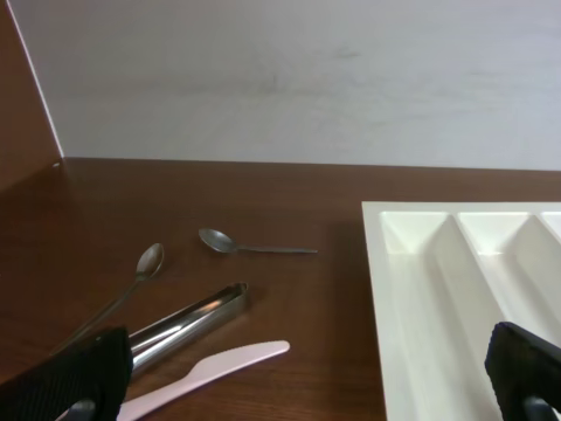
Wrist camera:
<question>Out of the surface at <276, 261> and the surface at <217, 200>, which one is the farther away?</question>
<answer>the surface at <217, 200></answer>
<question>how far is it the surface at <217, 200> to the surface at <276, 261></question>
<answer>about 17.1 centimetres</answer>
<question>Give the 3D distance separating the surface at <421, 180> and the surface at <27, 246>.</question>
<answer>about 52.3 centimetres</answer>
<question>The surface at <52, 284> is less than 74 centimetres from camera, true? Yes or no?</question>
<answer>yes</answer>
